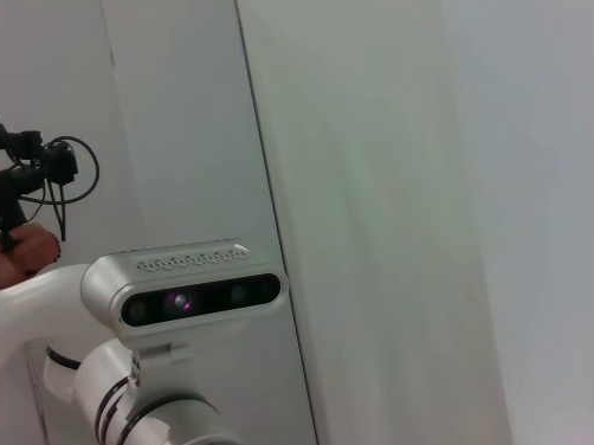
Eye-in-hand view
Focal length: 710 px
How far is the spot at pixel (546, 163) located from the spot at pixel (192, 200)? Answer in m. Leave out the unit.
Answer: 1.557
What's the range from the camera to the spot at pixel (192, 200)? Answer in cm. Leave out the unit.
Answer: 214.4
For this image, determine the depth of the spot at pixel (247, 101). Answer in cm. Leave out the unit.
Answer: 214.8
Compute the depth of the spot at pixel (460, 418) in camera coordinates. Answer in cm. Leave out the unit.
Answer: 123.0
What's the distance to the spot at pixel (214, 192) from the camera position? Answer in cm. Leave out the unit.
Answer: 215.3
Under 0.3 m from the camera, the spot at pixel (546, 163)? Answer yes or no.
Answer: no
